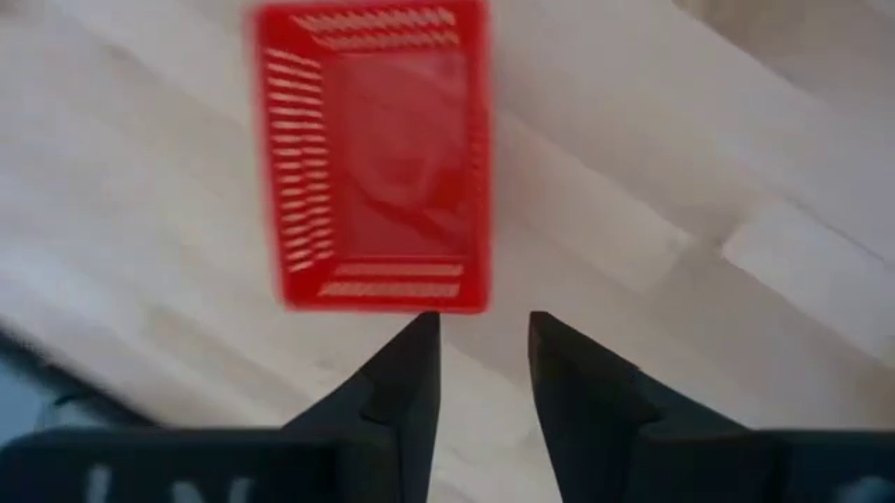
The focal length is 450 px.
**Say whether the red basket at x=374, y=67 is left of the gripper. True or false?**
true

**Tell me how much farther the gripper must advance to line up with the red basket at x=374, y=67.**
190 mm

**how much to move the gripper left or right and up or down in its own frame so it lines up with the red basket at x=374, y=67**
54 mm to the left; 63 mm up

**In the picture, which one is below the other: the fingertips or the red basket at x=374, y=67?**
the fingertips

